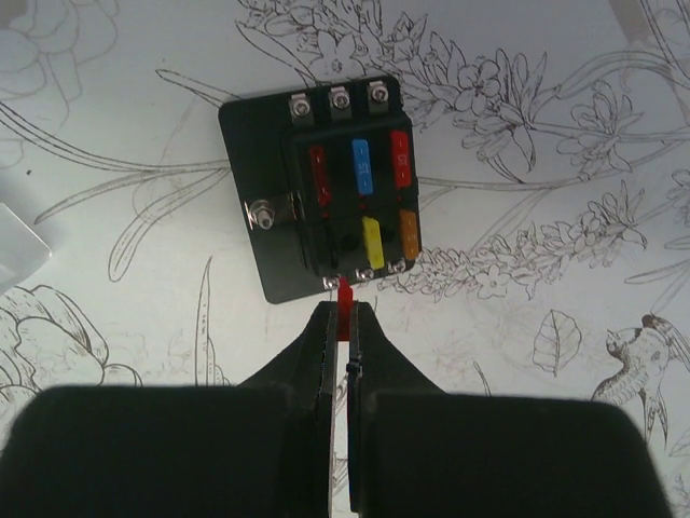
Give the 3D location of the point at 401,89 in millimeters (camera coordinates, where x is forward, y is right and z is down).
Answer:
(171, 21, -70)

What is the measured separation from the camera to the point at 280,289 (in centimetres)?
18.8

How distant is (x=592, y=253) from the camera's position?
23.0 centimetres

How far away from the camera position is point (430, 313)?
0.218 metres

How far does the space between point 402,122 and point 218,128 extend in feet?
0.227

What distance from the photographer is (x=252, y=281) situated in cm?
18.6

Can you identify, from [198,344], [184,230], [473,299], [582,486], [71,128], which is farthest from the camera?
[473,299]

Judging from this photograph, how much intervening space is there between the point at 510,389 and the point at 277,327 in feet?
0.491

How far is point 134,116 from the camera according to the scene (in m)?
0.151

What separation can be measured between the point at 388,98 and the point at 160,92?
3.32 inches

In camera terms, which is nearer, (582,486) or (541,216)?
(582,486)

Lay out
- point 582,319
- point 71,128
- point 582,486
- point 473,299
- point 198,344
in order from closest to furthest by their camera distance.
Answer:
point 582,486
point 71,128
point 198,344
point 473,299
point 582,319

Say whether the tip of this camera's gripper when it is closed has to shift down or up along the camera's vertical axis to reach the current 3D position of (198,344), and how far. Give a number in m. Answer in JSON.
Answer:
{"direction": "down", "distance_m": 0.020}

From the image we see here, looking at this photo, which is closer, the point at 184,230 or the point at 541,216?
the point at 184,230

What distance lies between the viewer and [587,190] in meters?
0.213

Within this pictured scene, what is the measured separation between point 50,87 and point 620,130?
0.792 ft

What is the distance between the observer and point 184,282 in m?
0.179

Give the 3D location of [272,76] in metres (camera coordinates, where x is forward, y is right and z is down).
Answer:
(0.157, -0.028, -0.069)

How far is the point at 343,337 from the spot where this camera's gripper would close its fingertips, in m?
0.043

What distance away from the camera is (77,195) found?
156 millimetres

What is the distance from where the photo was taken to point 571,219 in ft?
0.713

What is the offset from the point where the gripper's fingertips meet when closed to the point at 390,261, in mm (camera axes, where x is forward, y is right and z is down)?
(42, 25, -18)

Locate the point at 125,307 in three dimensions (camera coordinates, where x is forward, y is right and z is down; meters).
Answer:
(0.177, -0.094, 0.019)

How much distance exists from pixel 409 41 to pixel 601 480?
0.553ft

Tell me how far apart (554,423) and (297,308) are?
0.556 ft

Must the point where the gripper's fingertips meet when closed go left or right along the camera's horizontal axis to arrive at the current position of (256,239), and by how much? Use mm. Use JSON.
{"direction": "left", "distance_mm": 33}

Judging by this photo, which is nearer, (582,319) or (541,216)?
(541,216)
